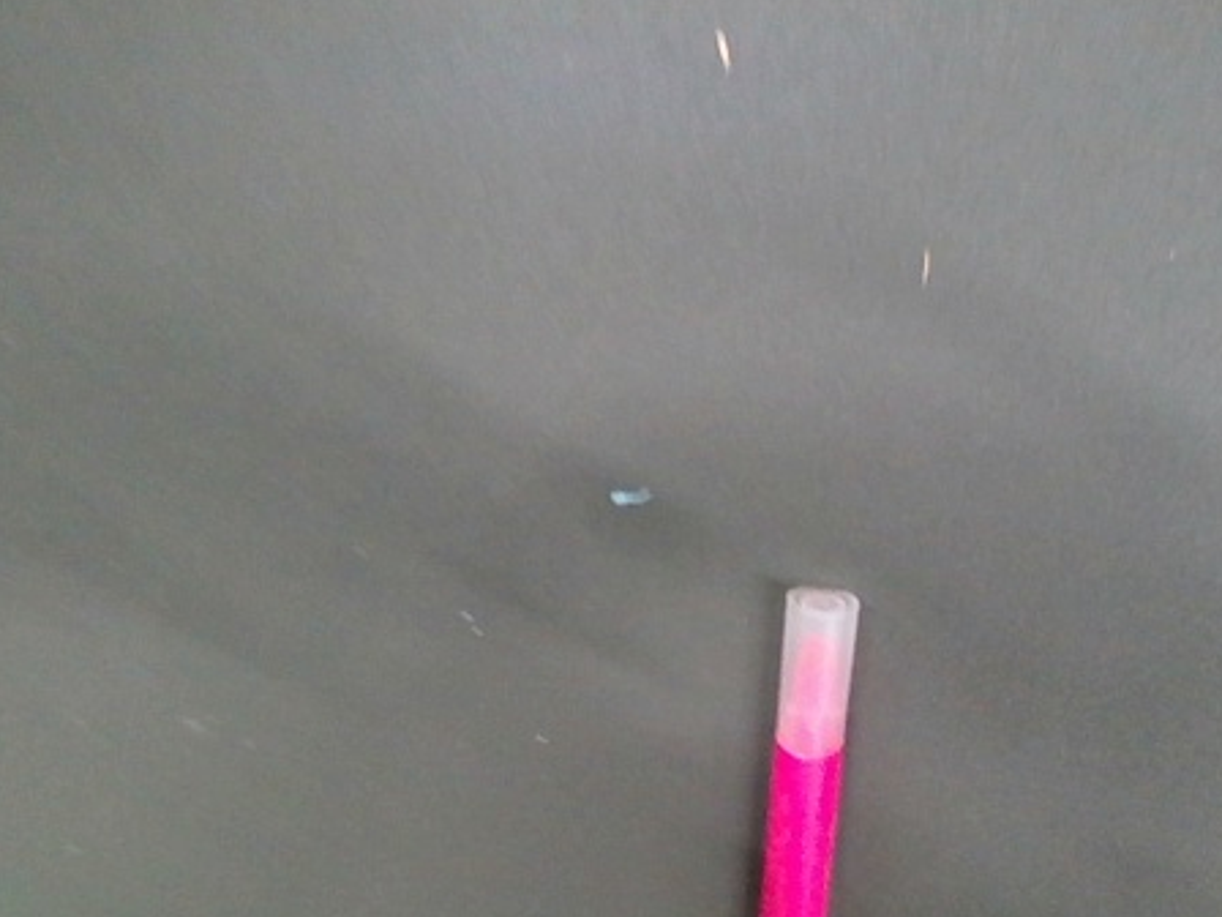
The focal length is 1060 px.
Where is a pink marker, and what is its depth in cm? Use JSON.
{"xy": [819, 615], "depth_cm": 22.7}
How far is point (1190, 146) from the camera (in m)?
0.19
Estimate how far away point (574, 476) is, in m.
0.23
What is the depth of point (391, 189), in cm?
20.9
